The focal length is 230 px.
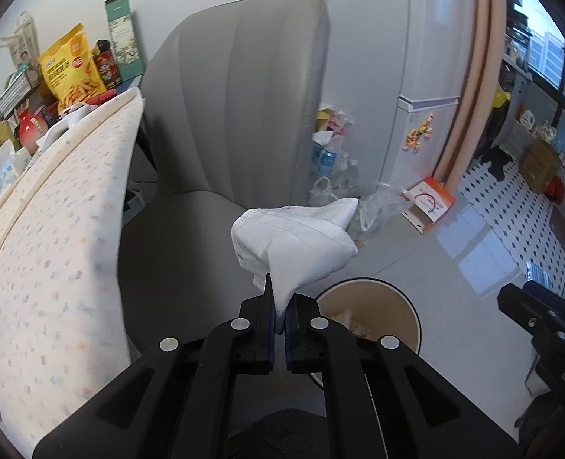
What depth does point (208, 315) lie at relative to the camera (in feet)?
1.290

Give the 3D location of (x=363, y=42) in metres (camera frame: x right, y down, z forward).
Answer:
(0.292, -0.655, 0.564)

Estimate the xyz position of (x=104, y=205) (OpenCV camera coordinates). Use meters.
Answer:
(-0.165, -0.021, 0.164)

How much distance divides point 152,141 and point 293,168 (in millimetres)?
436

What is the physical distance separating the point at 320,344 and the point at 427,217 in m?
1.055

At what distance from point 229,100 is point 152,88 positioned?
0.719 ft

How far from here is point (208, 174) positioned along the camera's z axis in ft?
1.768

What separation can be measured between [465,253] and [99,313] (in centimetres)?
130.1

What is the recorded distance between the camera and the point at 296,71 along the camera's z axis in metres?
0.212

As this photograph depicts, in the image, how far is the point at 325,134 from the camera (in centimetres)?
84.7

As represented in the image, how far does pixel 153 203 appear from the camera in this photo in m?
0.562

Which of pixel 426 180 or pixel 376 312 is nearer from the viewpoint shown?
pixel 376 312

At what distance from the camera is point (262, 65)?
280 mm

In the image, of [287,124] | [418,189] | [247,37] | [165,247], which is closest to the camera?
[287,124]

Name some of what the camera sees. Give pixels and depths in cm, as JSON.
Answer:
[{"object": "grey chair", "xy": [240, 107], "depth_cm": 36.1}, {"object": "white tissue", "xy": [295, 240], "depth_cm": 11.4}, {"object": "round bin", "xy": [370, 318], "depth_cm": 54.9}]

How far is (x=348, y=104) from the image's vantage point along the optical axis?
2.743ft

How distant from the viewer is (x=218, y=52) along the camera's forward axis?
335 millimetres

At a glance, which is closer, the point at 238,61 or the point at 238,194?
the point at 238,61
